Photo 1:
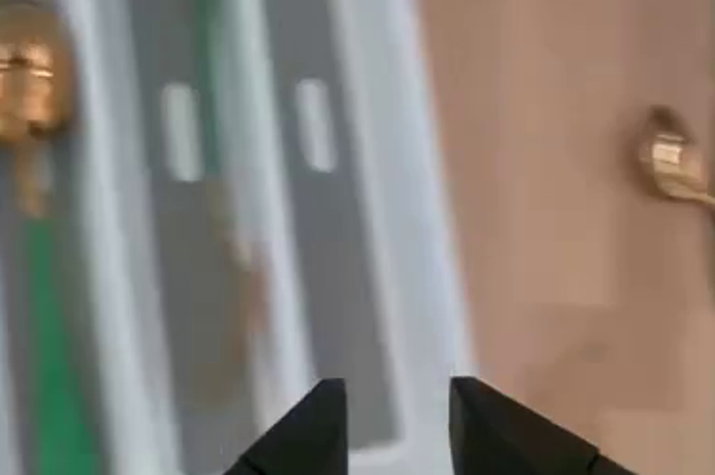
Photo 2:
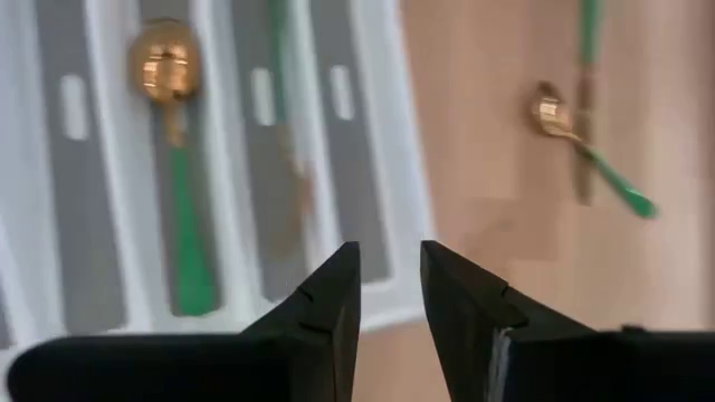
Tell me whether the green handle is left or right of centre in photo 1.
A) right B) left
B) left

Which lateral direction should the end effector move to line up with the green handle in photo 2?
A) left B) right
A) left

